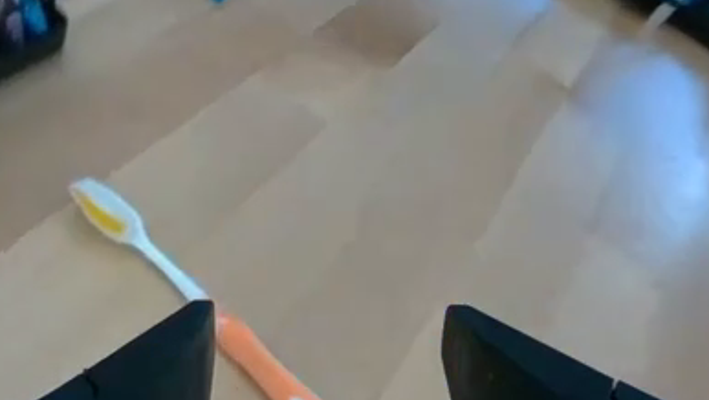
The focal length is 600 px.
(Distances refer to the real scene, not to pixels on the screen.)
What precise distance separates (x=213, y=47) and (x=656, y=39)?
38.8cm

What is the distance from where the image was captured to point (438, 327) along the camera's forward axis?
260mm

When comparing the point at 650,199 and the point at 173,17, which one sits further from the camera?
the point at 650,199

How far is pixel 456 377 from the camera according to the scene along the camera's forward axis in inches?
3.98

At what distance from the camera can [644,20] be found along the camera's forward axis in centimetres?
53.9

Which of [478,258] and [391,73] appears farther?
[391,73]

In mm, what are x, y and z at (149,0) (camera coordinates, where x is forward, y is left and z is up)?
(312, 111, 108)

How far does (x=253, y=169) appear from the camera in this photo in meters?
0.271

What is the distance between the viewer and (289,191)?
27.2 centimetres

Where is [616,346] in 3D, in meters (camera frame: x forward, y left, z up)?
(0.296, -0.123, -0.069)

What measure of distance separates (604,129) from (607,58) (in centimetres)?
9.1

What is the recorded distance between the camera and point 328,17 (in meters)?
0.367

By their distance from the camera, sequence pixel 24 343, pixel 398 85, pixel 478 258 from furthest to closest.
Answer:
1. pixel 398 85
2. pixel 478 258
3. pixel 24 343

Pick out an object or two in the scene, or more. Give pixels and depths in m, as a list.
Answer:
- orange-and-white toothbrush (270, 393): 0.209 m

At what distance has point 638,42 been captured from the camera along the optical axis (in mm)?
507

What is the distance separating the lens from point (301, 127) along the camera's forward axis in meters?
0.300

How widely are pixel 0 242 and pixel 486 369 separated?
186mm

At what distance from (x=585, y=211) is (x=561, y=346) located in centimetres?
9.5
